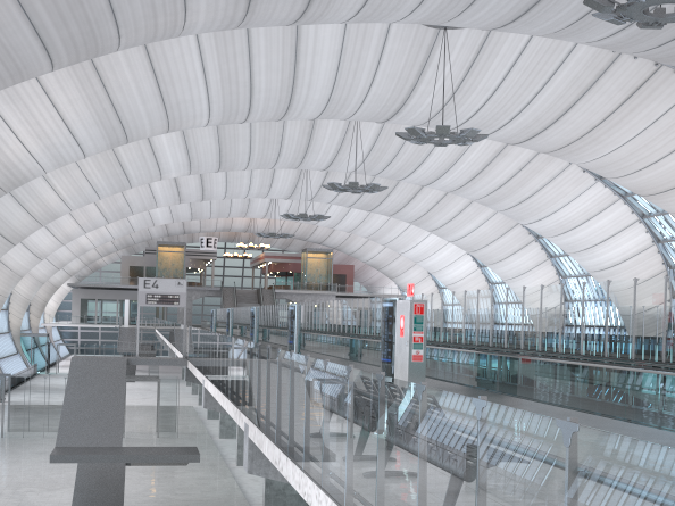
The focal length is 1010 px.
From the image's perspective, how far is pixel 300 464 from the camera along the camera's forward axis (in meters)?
9.30

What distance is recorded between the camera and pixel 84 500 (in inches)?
1140

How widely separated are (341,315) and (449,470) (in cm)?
3486

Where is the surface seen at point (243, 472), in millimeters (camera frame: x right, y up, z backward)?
(-3908, -9154, -41769)

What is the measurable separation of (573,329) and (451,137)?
25149 mm

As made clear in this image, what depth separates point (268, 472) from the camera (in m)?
13.9

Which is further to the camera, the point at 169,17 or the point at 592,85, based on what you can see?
the point at 592,85

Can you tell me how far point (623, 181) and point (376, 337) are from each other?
1122 inches

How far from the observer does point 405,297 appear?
3023 centimetres

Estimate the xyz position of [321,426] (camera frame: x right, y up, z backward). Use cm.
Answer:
(-14, -145, -833)

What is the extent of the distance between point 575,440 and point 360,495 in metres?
3.51

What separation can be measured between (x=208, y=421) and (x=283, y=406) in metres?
52.7

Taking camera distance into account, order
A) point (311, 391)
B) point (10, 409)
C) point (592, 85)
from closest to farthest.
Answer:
point (311, 391) → point (592, 85) → point (10, 409)

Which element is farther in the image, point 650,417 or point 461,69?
point 461,69

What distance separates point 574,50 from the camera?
45.9 metres

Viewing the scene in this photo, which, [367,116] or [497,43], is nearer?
[497,43]

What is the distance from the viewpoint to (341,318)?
130ft

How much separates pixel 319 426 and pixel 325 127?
5672cm

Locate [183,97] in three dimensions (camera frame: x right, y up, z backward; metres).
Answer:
(-6.97, 7.03, -46.74)

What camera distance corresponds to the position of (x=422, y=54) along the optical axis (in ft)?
151

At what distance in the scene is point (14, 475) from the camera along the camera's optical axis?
128 ft

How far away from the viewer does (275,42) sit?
4442 cm

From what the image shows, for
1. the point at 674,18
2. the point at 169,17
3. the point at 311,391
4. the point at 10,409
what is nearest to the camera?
the point at 311,391
